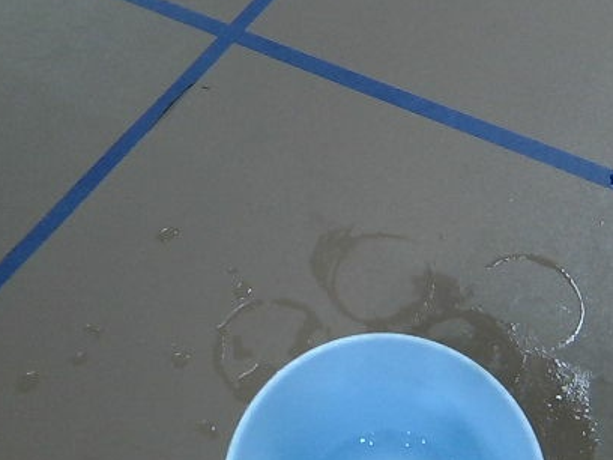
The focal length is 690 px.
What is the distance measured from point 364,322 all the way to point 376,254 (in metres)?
0.032

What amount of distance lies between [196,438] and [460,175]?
0.158 meters

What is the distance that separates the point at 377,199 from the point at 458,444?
13.0cm

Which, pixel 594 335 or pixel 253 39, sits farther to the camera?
pixel 253 39

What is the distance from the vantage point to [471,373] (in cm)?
17.3

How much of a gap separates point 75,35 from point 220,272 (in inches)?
6.95

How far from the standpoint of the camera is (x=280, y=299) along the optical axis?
0.935 ft

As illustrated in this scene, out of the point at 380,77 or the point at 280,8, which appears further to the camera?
the point at 280,8

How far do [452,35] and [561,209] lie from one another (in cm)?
11.5

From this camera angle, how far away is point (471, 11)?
0.362 m

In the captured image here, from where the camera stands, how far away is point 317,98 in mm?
343

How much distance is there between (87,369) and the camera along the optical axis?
0.279 metres

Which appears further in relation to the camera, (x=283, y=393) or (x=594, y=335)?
(x=594, y=335)

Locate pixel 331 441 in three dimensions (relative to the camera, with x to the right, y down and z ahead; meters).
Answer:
(0.008, 0.068, 0.220)

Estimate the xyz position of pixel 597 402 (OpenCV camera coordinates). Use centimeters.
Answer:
(10.6, 6.3, 24.5)

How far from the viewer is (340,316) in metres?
0.277

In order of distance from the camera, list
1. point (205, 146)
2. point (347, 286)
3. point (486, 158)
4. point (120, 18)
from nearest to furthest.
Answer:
1. point (347, 286)
2. point (486, 158)
3. point (205, 146)
4. point (120, 18)

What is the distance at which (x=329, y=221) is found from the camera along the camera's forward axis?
0.302 m

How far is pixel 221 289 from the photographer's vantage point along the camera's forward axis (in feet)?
0.955

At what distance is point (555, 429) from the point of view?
242 mm

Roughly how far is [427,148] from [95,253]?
156mm

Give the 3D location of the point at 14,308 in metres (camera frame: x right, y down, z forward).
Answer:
(-0.123, 0.034, 0.298)

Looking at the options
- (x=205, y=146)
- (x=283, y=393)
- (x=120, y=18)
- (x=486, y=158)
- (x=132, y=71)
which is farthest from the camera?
(x=120, y=18)
